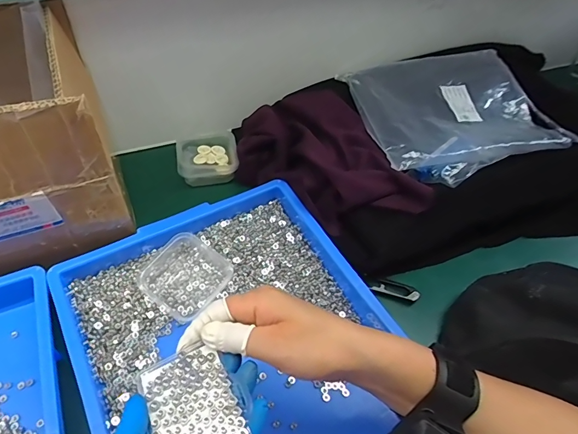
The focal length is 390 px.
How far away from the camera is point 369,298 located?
407 mm

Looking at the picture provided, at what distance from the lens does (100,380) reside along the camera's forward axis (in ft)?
1.200

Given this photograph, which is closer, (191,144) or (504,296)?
(504,296)

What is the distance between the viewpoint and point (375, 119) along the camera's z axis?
1.724ft

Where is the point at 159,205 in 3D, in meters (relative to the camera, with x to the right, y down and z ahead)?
(-0.193, -0.017, 0.572)

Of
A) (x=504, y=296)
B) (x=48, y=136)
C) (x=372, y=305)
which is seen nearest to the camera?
(x=48, y=136)

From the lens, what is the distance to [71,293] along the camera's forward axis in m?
0.403

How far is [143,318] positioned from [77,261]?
0.094m

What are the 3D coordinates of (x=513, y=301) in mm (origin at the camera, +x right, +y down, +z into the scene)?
(235, 89, 441)

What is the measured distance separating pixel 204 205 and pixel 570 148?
485 mm

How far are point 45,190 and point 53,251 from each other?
0.298ft

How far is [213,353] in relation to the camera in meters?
0.266

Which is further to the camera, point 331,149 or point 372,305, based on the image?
point 331,149

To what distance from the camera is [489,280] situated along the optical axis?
0.460m

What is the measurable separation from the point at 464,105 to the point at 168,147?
41.9 cm

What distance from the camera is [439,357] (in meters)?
0.296

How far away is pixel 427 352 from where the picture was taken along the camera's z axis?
299 millimetres

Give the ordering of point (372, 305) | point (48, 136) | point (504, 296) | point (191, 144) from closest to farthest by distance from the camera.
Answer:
point (48, 136) < point (372, 305) < point (504, 296) < point (191, 144)

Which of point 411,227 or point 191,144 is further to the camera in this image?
point 191,144

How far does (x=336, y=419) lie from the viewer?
37.2cm

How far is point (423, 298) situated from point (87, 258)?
1.238 ft

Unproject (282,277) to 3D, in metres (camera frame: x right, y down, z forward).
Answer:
(-0.008, 0.068, 0.451)

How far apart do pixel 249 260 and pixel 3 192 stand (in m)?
0.255
